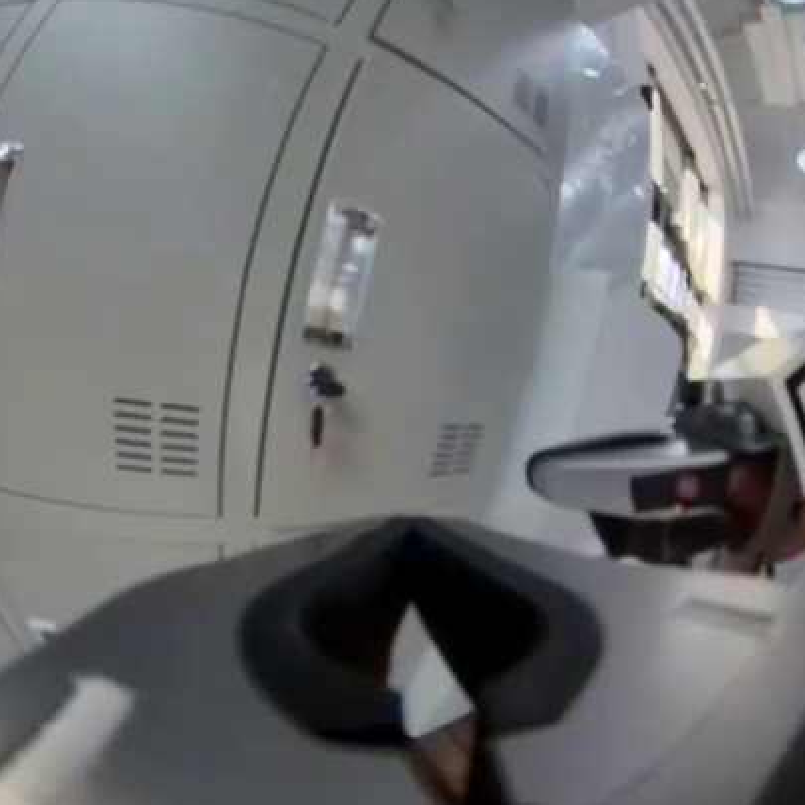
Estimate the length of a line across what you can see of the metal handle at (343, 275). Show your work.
Physical span ≈ 4.4 cm
Opposite edges: (315, 269), (369, 281)
Span in the image = √((369 - 315)² + (281 - 269)²) = 55 px
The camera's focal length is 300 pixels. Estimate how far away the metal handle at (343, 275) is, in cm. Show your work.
Distance = focal length × physical span / span in the image = 300 × 4.4 / 55 = 24.0 cm
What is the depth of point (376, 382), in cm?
26.3
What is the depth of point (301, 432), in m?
0.238
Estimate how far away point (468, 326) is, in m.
0.303
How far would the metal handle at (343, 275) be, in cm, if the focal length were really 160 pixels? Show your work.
Distance = focal length × physical span / span in the image = 160 × 4.4 / 55 = 12.8 cm
